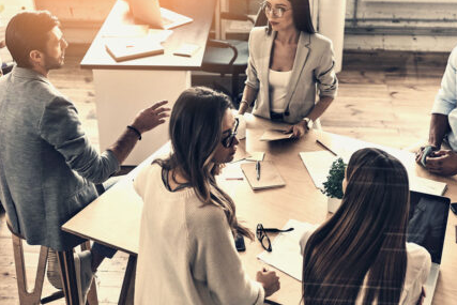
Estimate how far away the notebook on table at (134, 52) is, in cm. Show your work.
Edge pixels: (105, 50), (164, 50)
Physical size ≈ 35.6 cm
Size in the image = 164 - 105 = 59 px
Focal length ≈ 650 px
Distance from the camera = focal length * physical size / size in the image = 650 * 35.6 / 59 = 392.2 cm
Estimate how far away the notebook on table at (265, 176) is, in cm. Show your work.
Edge pixels: (243, 176), (282, 176)
Physical size ≈ 15.6 cm
Size in the image = 282 - 243 = 39 px
Distance from the camera = focal length * physical size / size in the image = 650 * 15.6 / 39 = 260.0 cm
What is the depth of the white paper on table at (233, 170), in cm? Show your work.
Edge pixels: (219, 176), (244, 176)
Physical size ≈ 10.4 cm
Size in the image = 244 - 219 = 25 px
Distance from the camera = focal length * physical size / size in the image = 650 * 10.4 / 25 = 270.4 cm
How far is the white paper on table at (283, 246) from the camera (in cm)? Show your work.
Edge pixels: (294, 219), (279, 271)
Physical size ≈ 18.3 cm
Size in the image = sqrt((294 - 279)^2 + (271 - 219)^2) = 54 px
Distance from the camera = focal length * physical size / size in the image = 650 * 18.3 / 54 = 220.3 cm
